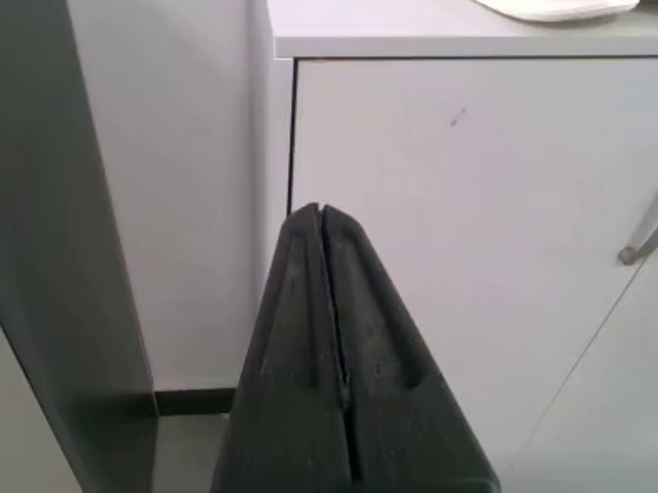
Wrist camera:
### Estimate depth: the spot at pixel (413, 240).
That's 0.315 m.

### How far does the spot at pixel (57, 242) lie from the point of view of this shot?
The depth is 0.320 m.

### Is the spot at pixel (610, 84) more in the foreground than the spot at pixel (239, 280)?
yes

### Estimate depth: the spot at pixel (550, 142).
About 0.284 m.

